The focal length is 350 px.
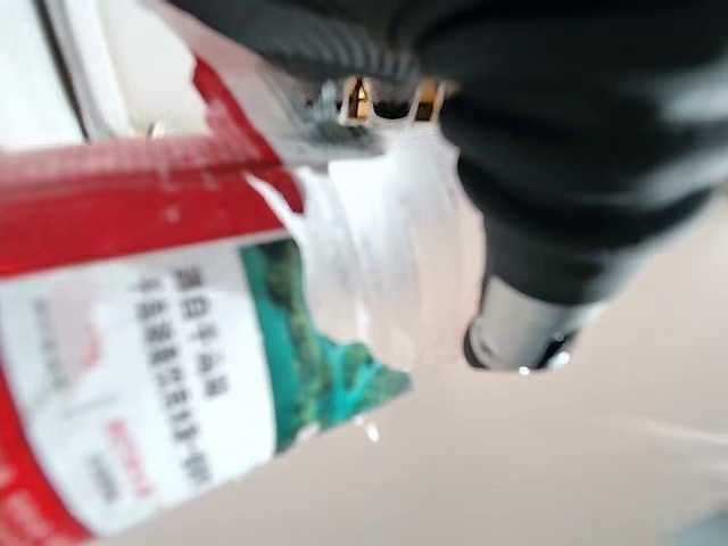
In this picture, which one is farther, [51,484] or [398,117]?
[398,117]

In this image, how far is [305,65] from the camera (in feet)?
0.248

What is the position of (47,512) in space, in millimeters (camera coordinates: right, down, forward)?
(-59, 40, 64)

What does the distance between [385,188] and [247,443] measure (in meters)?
0.074

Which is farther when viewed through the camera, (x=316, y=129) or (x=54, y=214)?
(x=316, y=129)

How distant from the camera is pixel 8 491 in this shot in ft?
0.202

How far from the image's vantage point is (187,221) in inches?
2.76

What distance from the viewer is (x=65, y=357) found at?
0.059m

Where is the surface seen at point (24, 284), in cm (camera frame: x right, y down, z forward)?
(-5.6, -0.1, 5.7)

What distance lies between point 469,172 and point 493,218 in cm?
1.1

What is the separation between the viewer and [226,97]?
9.6 cm

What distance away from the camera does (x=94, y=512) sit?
0.209 ft

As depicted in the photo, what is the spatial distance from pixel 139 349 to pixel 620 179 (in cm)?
8.7

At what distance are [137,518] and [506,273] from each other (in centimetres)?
9.3

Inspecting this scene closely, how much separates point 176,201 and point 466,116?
0.189 feet

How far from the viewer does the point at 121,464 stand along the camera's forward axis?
0.207 feet

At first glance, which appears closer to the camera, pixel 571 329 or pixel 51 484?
pixel 51 484

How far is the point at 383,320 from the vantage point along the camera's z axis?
102 mm

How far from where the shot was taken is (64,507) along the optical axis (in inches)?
2.49

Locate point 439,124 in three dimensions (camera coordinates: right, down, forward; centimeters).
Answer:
(1.3, -3.3, 7.0)

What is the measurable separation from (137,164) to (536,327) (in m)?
0.105
